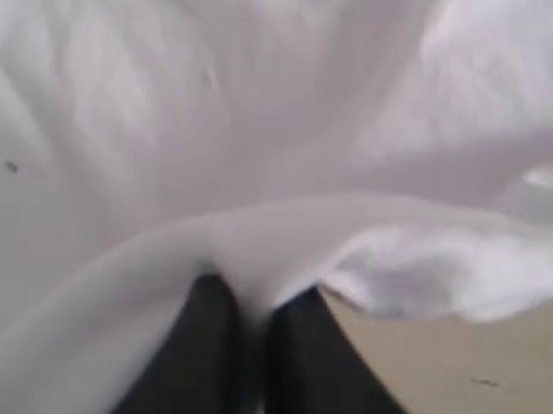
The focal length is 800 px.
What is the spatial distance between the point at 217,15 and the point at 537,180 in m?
0.112

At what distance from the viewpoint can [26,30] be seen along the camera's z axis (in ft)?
0.943

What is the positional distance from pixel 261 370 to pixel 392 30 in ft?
0.491

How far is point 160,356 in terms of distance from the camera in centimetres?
9.4

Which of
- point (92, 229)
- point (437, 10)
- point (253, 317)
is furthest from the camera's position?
point (92, 229)

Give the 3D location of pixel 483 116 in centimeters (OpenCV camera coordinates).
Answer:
(6.1, -2.7, 23.8)

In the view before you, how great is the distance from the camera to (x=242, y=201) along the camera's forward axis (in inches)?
10.60

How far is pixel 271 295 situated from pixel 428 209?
0.141 m

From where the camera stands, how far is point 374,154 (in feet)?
0.810

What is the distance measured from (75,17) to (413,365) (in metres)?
0.164

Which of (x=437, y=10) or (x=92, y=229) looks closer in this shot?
(x=437, y=10)

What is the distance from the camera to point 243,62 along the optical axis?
0.260m

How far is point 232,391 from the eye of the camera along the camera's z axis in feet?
0.282

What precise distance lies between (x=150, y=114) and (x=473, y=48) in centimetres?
11.1

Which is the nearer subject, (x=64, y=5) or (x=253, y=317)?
(x=253, y=317)

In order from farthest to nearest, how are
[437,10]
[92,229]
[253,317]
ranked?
[92,229]
[437,10]
[253,317]

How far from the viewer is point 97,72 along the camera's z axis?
0.921ft

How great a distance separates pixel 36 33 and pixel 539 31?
173 mm

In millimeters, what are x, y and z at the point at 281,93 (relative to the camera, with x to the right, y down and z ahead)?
(2, -37, 258)

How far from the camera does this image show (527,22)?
23.1 centimetres

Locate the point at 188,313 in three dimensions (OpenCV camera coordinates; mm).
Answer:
(-11, 13, 103)

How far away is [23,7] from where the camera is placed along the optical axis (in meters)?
0.286
